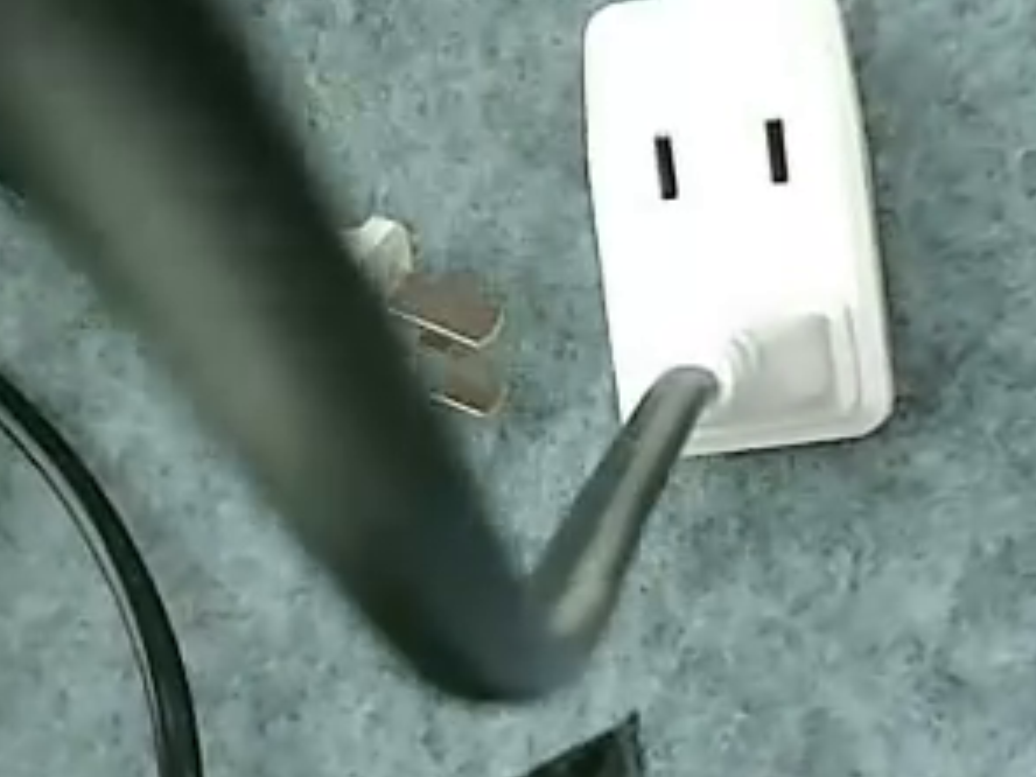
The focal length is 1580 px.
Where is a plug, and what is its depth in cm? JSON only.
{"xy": [733, 194], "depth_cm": 16.6}
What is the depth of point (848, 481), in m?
0.189
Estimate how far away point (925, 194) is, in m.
0.181
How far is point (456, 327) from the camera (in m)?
0.182
